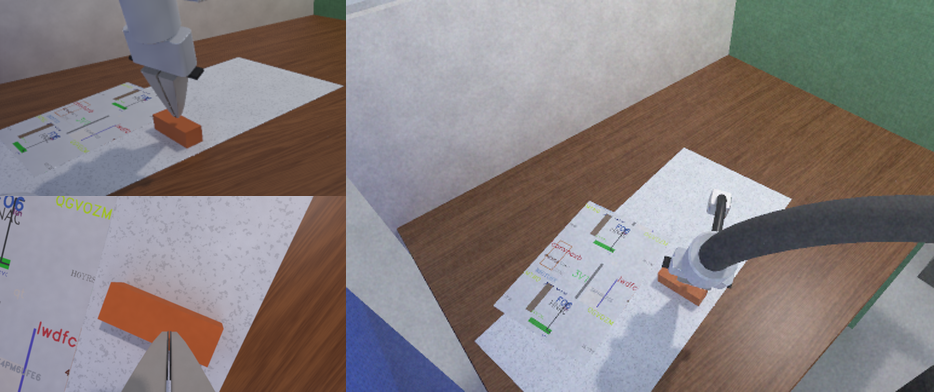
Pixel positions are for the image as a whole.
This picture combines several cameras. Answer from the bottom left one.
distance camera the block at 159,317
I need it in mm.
Estimated at 180 mm.
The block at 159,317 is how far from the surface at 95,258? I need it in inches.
Approximately 3.3 in.
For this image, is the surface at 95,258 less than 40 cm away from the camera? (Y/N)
Y
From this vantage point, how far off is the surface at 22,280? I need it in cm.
I'd say 22.7 cm.
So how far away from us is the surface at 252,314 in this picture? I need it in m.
0.196 m.
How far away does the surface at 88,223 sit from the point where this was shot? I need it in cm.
That's 21.5 cm.
